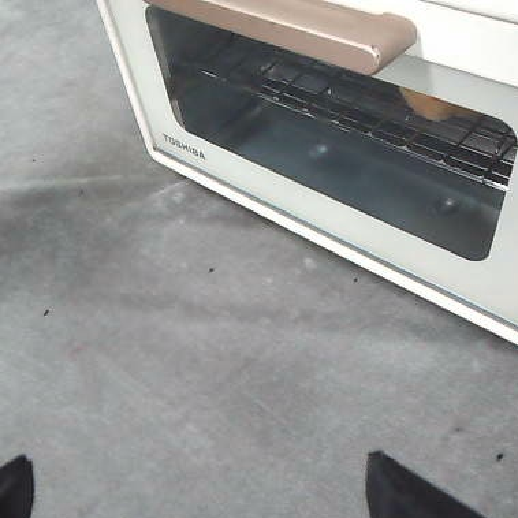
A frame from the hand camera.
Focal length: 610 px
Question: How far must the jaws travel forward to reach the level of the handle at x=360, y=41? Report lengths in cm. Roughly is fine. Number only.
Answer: 15

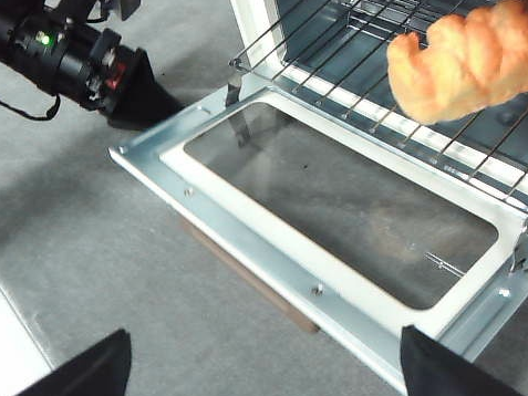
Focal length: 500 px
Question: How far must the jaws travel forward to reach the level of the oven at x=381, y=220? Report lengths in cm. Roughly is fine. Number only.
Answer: 26

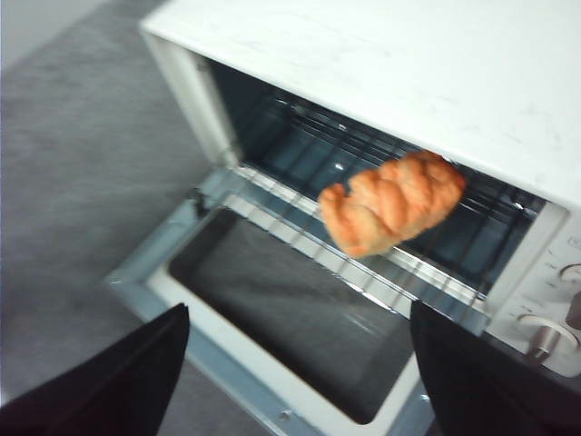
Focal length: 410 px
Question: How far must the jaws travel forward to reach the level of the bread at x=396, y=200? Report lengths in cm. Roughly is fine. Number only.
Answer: 17

